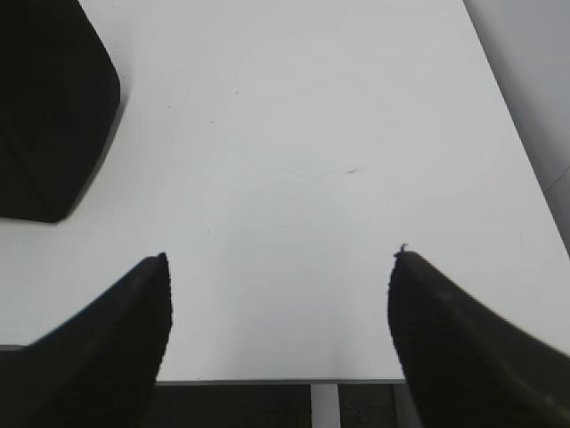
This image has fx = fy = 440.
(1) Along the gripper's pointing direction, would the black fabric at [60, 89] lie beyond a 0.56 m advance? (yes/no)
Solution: No.
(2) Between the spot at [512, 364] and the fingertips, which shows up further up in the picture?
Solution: The fingertips.
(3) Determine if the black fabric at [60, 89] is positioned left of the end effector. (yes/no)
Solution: Yes.
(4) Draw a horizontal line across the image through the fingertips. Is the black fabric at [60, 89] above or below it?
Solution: Above.
